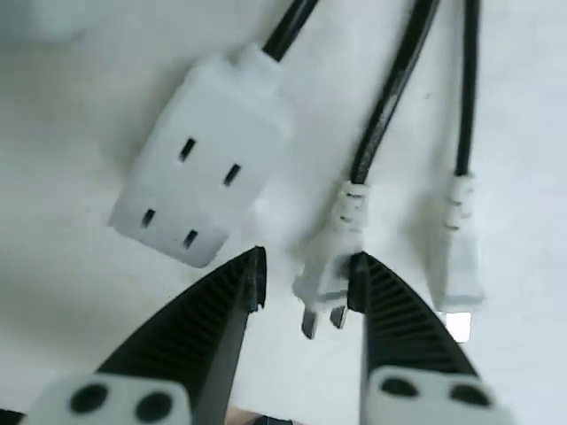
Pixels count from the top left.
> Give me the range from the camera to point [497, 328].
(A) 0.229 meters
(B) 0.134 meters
B
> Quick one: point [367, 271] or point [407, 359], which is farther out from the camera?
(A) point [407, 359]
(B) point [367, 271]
B
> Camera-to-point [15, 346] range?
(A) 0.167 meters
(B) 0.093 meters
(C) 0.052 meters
A
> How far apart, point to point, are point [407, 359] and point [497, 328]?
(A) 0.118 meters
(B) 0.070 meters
B
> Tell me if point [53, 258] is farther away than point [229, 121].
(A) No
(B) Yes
B
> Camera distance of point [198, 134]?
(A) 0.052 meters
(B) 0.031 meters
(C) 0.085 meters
C
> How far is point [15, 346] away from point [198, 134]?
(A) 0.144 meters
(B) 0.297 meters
A
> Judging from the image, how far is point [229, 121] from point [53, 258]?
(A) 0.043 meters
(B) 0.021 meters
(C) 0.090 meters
C
